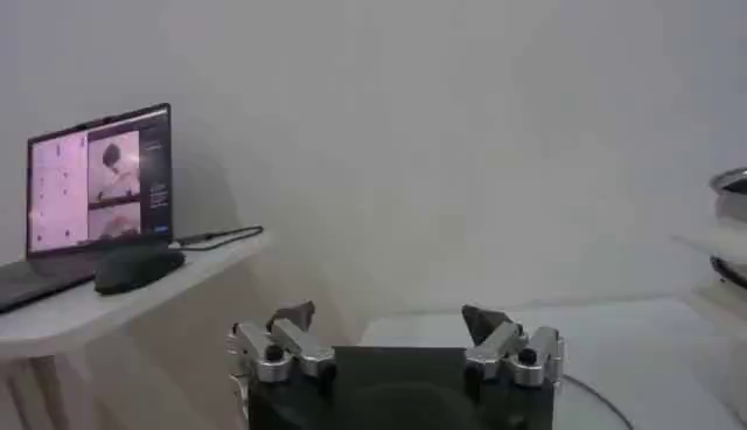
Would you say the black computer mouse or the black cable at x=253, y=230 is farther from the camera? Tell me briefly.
It's the black cable.
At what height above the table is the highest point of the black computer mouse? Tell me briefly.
It reaches 9.9 inches.
